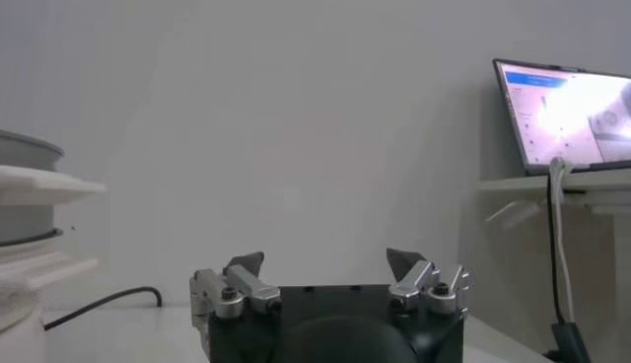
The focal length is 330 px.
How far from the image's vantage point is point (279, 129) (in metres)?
0.586

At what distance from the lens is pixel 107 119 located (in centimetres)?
53.8

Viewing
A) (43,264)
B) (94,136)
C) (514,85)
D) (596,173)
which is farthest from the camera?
(514,85)

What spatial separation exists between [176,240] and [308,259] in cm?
22.6

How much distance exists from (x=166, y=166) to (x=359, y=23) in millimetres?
446

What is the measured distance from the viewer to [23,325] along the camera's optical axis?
242 mm

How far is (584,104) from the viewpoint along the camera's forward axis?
64.8 cm

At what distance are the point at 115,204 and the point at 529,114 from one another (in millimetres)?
753

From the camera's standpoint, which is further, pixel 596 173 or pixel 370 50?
pixel 370 50

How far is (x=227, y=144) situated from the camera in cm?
56.9

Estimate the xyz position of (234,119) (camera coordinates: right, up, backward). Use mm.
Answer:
(-148, 119, -573)

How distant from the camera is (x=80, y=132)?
530mm

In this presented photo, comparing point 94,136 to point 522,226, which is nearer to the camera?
point 94,136

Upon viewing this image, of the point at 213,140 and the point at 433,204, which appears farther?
the point at 433,204

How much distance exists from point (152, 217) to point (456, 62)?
25.55 inches

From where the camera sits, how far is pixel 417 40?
645 mm

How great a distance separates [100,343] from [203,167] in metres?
0.289

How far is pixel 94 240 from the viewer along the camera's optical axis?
1.716 ft

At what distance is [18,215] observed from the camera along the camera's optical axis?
226 millimetres

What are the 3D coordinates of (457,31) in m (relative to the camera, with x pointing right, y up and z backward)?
(0.288, 0.321, -0.664)

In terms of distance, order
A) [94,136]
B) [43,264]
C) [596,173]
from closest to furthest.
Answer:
[43,264], [596,173], [94,136]

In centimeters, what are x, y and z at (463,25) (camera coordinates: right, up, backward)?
(30.2, 33.5, -66.7)

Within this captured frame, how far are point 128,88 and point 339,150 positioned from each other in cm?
37.9
